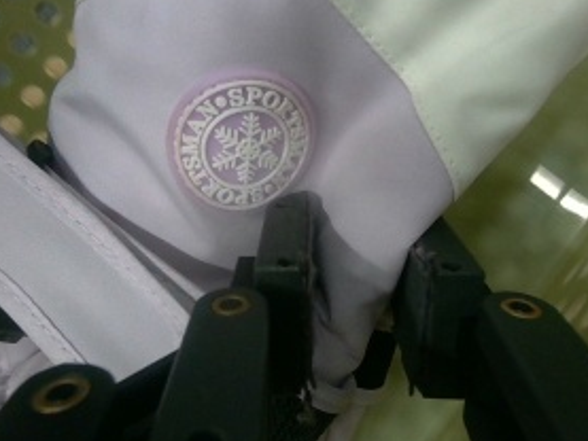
Less than 20 cm from the camera: is that where the surface at 96,215 is? True or false? Answer: True
Measured from the camera, is the surface at 548,408 farther than the surface at 427,395? True or false? Answer: False
Please compute the straight-line distance between the surface at 548,408 and the surface at 215,24. I need it in cm. Answer: The distance is about 7.7 cm.
How far is the surface at 448,198 from where the picture was taken (cm)? Answer: Maybe 8.5 cm.
What's the as-the-crow-flies distance from the surface at 325,308 to the surface at 96,215 (cm)? Answer: Roughly 4.8 cm in a straight line.
I need to know: is the surface at 255,314 over 10 cm from the camera? True or false? Answer: False
Find the depth of the surface at 215,24. I need it in cm. Answer: The surface at 215,24 sits about 8.3 cm away.
